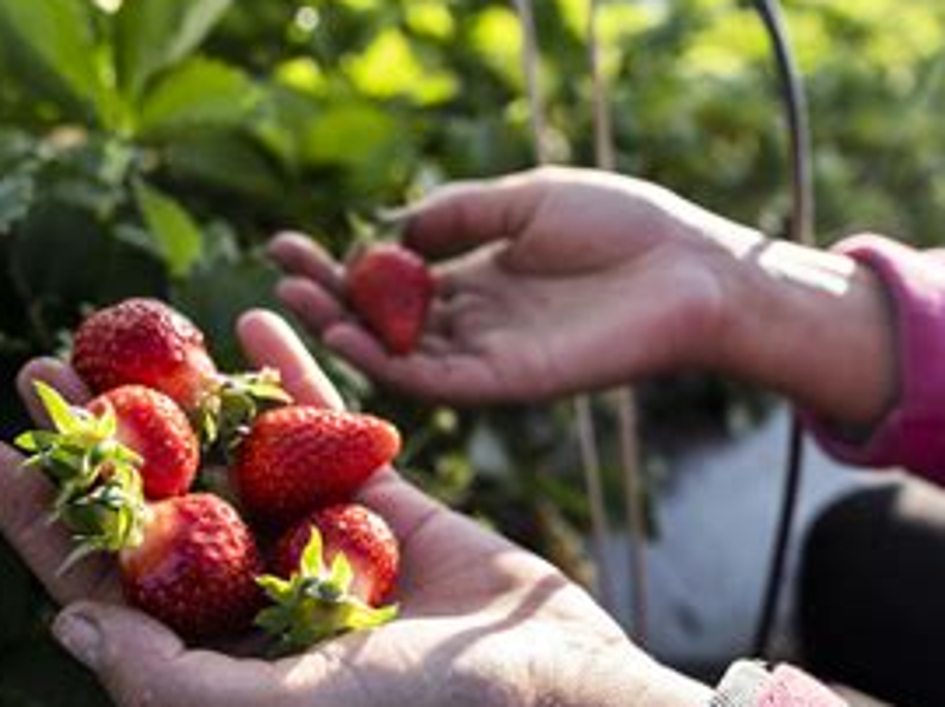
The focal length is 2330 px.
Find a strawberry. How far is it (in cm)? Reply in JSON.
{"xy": [169, 365], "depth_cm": 53.7}
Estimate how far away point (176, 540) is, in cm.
50.1
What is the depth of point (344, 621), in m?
0.51
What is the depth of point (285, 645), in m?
0.51
